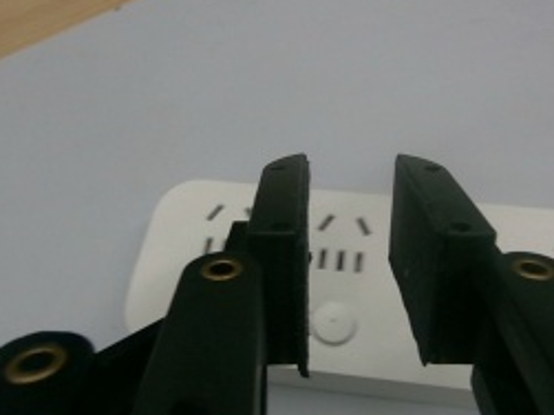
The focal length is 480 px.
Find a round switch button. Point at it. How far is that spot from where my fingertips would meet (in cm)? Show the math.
Where the fingertips would meet: pixel (339, 198), depth ~ 10.8 cm
Round switch button: pixel (332, 323), depth ~ 15.9 cm
Ahead = object depth - fingertip depth = 15.9 - 10.8 = 5.1 cm
Right of the fingertips ~ 0.0 cm
Down from the fingertips ~ 3.9 cm
Straight-line distance = sqrt(ahead**2 + right**2 + down**2) = sqrt(5.1**2 + 0.0**2 + 3.9**2) = 6.4 cm
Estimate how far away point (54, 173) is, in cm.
23.4
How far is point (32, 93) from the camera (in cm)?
26.0
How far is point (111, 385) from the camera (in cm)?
6.9
